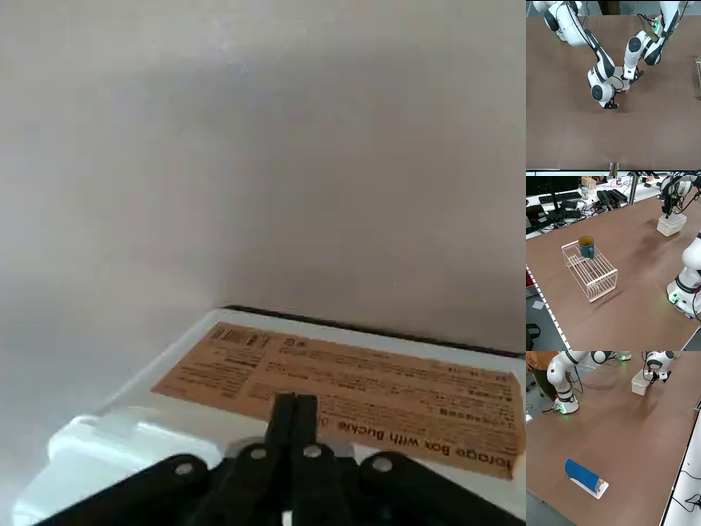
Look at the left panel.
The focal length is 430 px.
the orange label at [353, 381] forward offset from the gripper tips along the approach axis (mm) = 35
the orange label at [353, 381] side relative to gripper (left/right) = right
